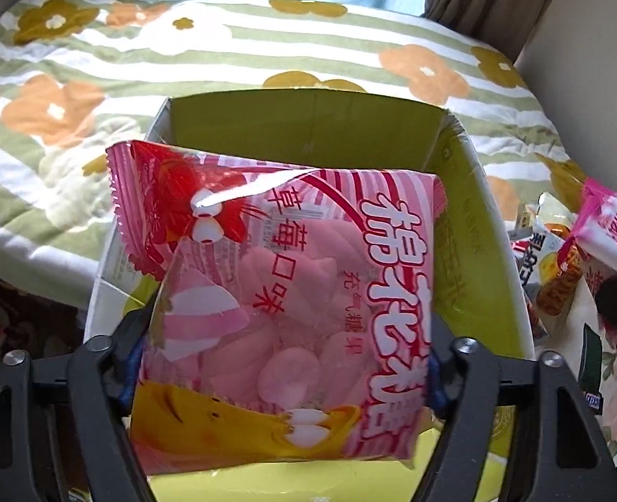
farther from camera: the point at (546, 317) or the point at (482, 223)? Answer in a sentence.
The point at (546, 317), it's more distant.
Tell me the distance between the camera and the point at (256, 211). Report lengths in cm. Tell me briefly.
Depth: 8 cm.
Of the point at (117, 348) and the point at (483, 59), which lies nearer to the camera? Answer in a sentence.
The point at (117, 348) is in front.
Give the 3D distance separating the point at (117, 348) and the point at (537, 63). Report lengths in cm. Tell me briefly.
Somewhere around 149 cm.
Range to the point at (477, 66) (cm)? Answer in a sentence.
The depth is 85 cm.
